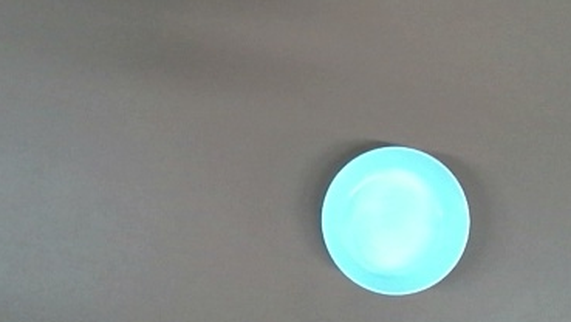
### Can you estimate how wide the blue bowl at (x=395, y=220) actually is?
12.6 cm.

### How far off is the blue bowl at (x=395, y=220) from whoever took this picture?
52.4 cm.

